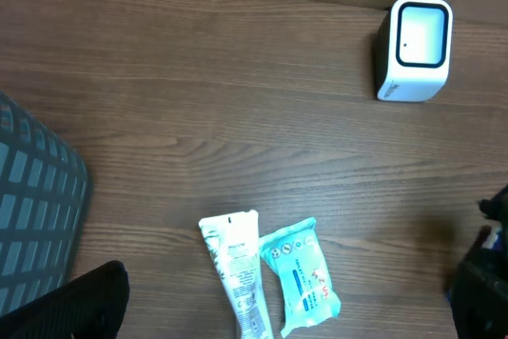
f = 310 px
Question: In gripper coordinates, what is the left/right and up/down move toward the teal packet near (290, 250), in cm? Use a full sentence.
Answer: To line the gripper up with the teal packet near (290, 250) in its own frame, it should move 0.7 centimeters to the right and 19.1 centimeters down.

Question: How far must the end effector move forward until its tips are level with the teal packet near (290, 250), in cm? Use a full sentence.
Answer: Projected onto the approach axis, the distance from the fingertips to the teal packet near (290, 250) comes to 23.3 centimeters.

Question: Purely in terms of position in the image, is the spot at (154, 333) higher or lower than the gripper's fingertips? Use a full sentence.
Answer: The spot at (154, 333) is lower in the image.

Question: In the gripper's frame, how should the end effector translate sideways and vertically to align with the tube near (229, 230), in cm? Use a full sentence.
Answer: The sideways and vertical offset from the gripper's axis to the tube near (229, 230) is 6.9 centimeters to the left and 16.5 centimeters down.

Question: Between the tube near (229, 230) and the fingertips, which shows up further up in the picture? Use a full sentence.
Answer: In the picture, the tube near (229, 230) appears further up.

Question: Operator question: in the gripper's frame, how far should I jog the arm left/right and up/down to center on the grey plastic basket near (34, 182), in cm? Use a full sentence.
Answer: In gripper coordinates, pointing the fingers straight at the grey plastic basket near (34, 182) calls for a shift of 21.8 centimeters to the left and 5.5 centimeters down.

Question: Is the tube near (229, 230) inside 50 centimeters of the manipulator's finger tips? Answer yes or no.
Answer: Yes

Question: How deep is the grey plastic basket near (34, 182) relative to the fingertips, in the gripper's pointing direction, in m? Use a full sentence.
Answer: Along the tool axis, the grey plastic basket near (34, 182) sits beyond the tool tip by 0.163 meters.

